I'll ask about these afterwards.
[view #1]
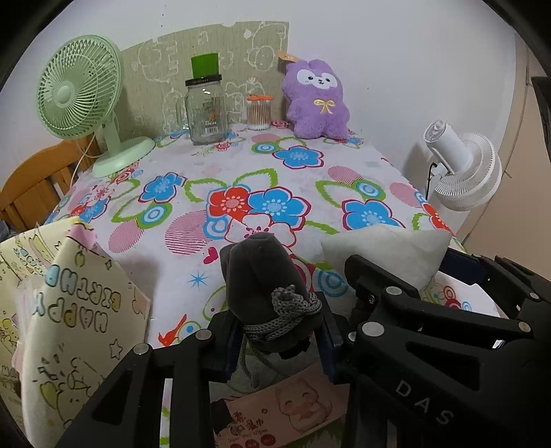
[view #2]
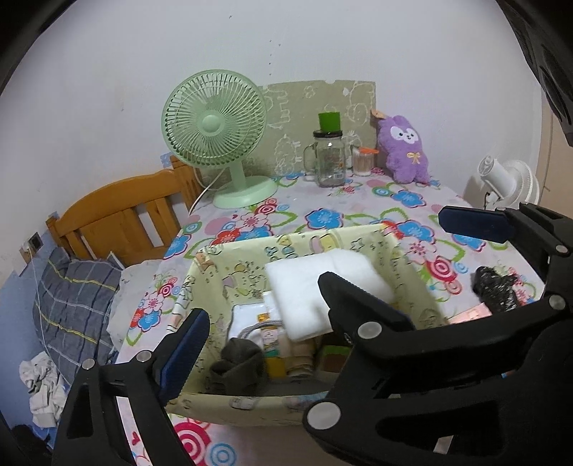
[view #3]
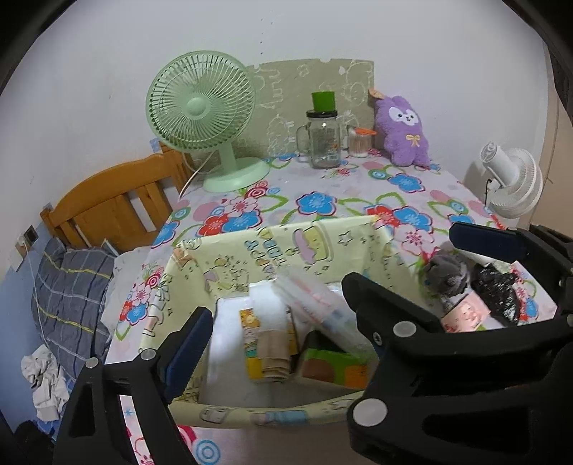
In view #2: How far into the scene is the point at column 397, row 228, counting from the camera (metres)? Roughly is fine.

0.36

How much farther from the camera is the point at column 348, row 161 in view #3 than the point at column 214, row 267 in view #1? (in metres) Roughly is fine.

0.35

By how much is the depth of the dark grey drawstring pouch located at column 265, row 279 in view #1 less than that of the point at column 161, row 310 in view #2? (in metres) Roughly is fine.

0.20

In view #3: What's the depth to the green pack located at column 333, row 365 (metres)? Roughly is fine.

0.15

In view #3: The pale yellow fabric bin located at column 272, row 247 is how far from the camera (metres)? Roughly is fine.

0.20

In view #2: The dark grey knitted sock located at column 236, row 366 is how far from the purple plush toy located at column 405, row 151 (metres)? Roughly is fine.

0.61

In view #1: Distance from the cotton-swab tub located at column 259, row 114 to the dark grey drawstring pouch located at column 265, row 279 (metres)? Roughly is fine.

0.44

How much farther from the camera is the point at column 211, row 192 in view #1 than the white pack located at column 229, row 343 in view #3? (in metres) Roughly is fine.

0.04

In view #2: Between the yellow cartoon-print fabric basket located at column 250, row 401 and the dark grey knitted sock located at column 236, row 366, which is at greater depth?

dark grey knitted sock

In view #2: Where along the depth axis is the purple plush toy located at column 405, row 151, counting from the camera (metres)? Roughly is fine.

0.49

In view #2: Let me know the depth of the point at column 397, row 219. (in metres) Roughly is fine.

0.39

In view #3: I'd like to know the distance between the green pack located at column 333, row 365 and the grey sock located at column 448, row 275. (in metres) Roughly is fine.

0.17

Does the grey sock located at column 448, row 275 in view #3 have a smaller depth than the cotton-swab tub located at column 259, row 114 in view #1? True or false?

True.

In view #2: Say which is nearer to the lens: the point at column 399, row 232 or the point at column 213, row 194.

point at column 399, row 232

